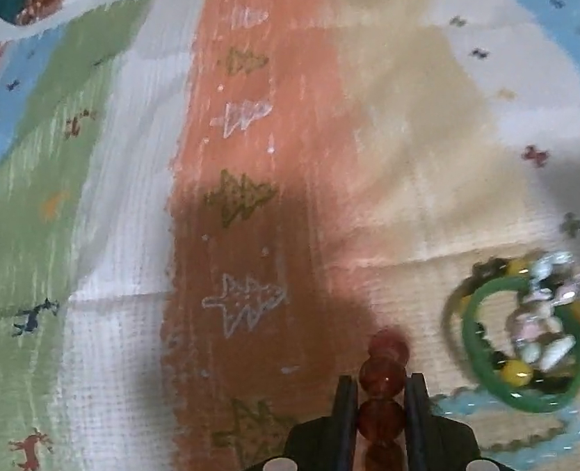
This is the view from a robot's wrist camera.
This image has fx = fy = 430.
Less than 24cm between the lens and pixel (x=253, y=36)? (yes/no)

no

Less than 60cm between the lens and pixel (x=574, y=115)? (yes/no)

yes

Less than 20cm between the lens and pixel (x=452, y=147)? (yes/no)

no

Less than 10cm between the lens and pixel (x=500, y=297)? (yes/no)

no

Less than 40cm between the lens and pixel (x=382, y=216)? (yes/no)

yes

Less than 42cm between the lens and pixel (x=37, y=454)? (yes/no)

yes

